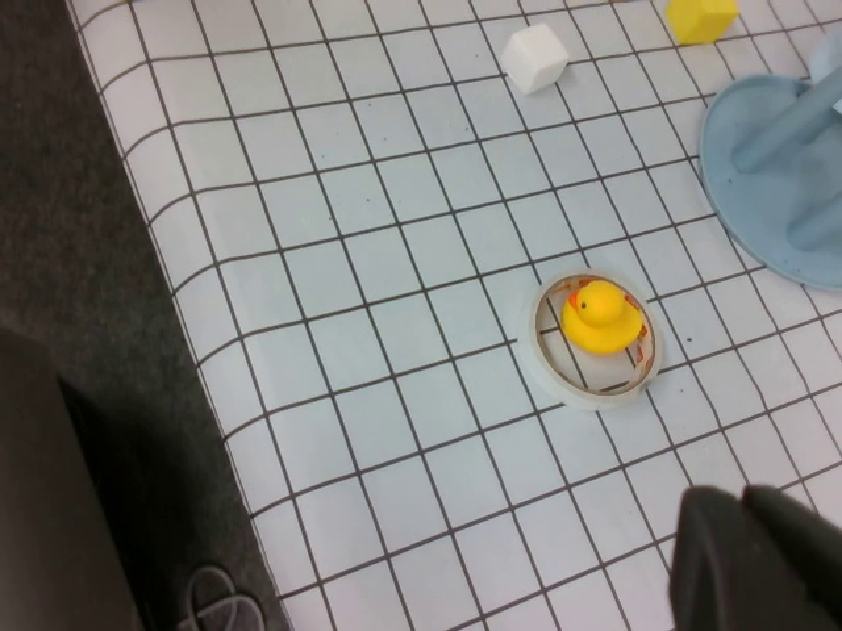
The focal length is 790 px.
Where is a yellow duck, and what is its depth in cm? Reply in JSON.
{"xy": [600, 321], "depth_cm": 48.1}
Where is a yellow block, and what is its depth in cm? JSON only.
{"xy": [700, 23], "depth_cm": 60.5}
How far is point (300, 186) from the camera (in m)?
0.50
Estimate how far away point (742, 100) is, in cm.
61.1
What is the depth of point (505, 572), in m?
0.44
